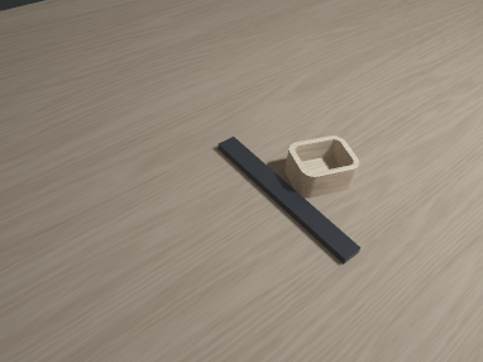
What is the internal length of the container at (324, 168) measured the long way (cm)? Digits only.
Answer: 7.1
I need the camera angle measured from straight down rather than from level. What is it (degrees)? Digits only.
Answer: 44
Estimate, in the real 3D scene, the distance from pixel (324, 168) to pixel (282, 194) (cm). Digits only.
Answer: 8.5
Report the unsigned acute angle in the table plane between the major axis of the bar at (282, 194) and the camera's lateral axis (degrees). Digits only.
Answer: 50
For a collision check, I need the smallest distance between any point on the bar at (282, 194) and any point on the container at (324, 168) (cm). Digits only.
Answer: 0.6
